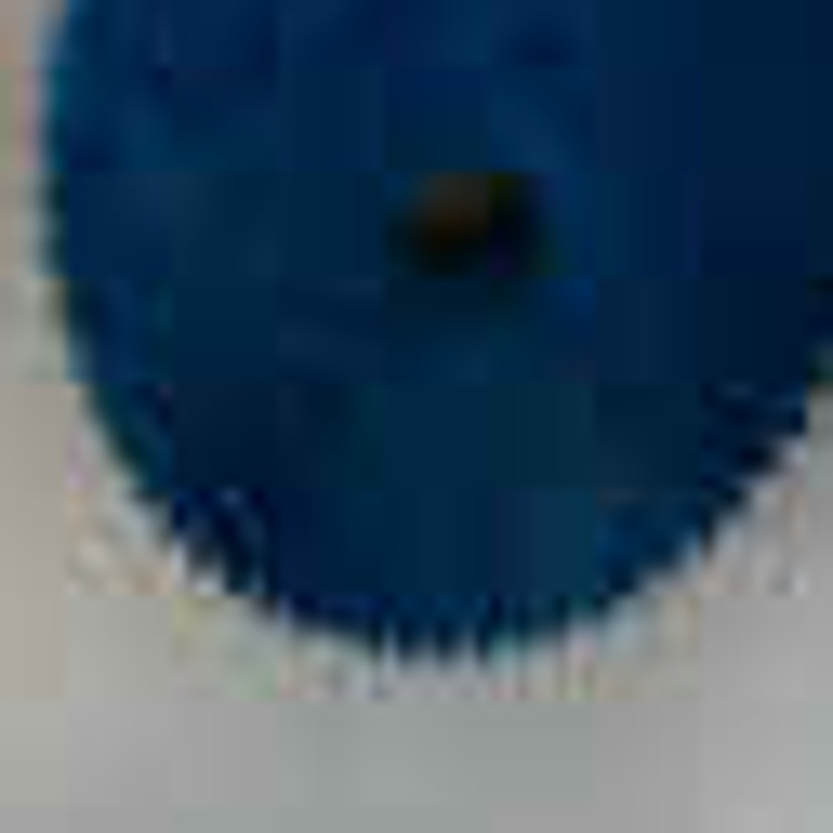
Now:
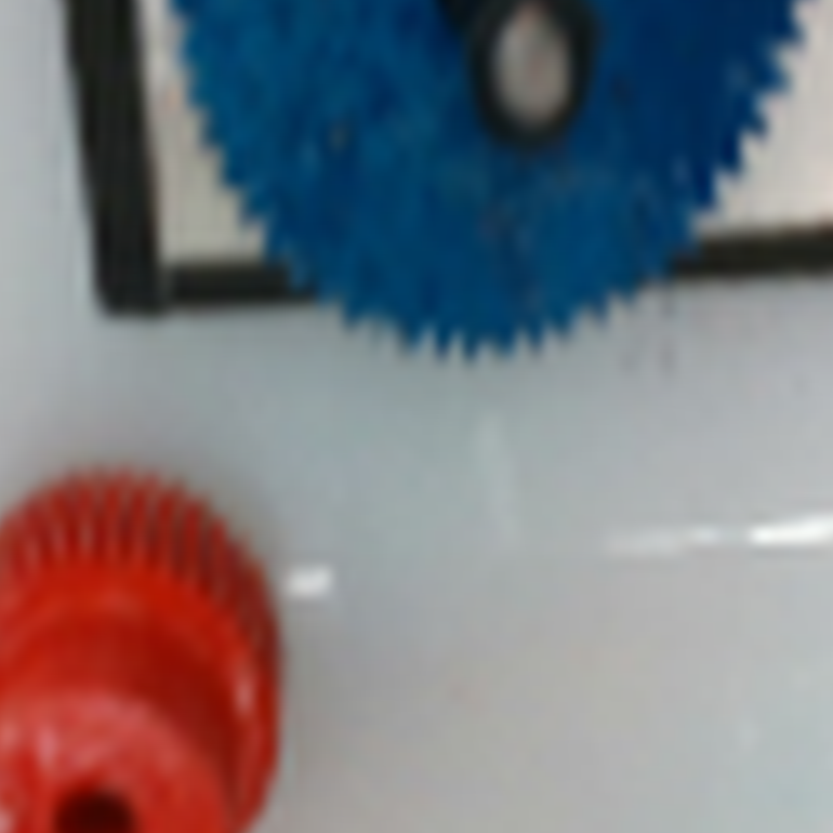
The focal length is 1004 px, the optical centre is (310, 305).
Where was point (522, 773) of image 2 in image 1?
out of view
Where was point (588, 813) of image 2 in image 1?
out of view
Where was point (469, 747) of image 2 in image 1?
out of view
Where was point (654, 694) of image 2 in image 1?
out of view
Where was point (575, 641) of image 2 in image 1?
out of view
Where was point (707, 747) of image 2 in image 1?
out of view
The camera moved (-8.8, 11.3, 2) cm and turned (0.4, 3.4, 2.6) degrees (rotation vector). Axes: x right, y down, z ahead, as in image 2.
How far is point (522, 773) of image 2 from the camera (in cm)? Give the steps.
Same point in image 1: out of view, so can't triangulate
Depth by eye ≈ 39.9 cm
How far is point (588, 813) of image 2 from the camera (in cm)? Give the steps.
Same point in image 1: out of view, so can't triangulate
Depth by eye ≈ 41.2 cm
